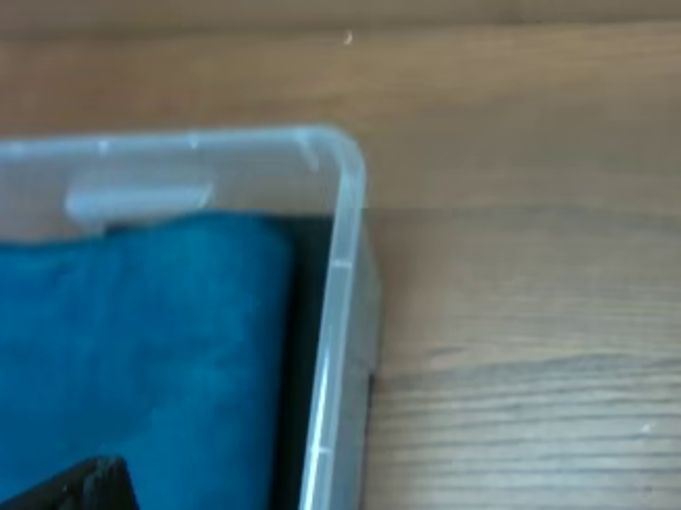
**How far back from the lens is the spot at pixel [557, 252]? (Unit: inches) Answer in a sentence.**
The depth of the spot at pixel [557, 252] is 16.5 in.

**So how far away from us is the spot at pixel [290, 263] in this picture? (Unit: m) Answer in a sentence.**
From the viewpoint of this photo, the spot at pixel [290, 263] is 0.331 m away.

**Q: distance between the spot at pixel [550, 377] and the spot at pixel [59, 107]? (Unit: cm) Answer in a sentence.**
distance from the spot at pixel [550, 377] to the spot at pixel [59, 107] is roughly 45.1 cm

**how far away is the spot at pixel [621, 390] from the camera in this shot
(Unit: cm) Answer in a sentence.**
The spot at pixel [621, 390] has a depth from the camera of 37.3 cm.

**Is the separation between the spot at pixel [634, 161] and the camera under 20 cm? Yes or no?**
no

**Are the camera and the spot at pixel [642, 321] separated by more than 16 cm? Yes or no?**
yes

